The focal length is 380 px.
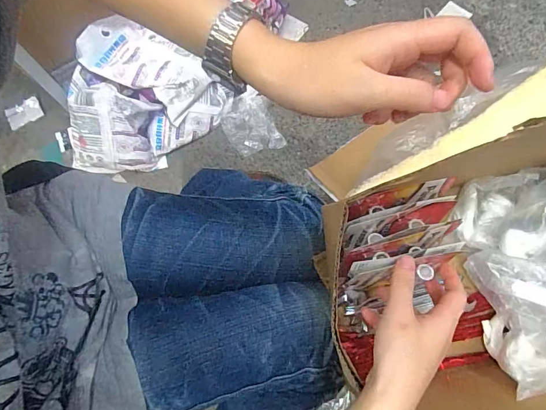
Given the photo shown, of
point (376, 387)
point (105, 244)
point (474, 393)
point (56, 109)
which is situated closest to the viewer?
point (376, 387)

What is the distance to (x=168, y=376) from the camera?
42.1 centimetres

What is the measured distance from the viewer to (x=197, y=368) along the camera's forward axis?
1.392 ft

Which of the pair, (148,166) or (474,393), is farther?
(148,166)

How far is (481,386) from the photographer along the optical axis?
36.6cm

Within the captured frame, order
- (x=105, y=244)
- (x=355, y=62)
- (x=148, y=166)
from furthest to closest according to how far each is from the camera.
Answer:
(x=148, y=166), (x=105, y=244), (x=355, y=62)

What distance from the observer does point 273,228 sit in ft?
1.551

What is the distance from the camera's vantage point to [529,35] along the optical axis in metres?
1.033

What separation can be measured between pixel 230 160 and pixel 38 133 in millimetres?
510

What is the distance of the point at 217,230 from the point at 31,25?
38.83 inches

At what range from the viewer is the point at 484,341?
408 millimetres

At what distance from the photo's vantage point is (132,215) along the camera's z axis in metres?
0.479

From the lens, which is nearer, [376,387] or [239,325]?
[376,387]

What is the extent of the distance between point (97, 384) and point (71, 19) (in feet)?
3.327

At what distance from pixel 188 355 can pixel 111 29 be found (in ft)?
2.517

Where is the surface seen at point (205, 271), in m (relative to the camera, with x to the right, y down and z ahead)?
(-0.086, 0.084, 0.478)

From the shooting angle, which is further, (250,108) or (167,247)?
(250,108)

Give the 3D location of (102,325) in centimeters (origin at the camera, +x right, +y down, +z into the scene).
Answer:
(-19.9, 14.1, 44.5)

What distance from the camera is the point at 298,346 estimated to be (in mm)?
431

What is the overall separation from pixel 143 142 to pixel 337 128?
481mm

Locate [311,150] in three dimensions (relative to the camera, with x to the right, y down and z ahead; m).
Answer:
(0.099, -0.139, 0.951)

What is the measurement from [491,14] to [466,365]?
41.33 inches

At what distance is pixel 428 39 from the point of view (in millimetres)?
211
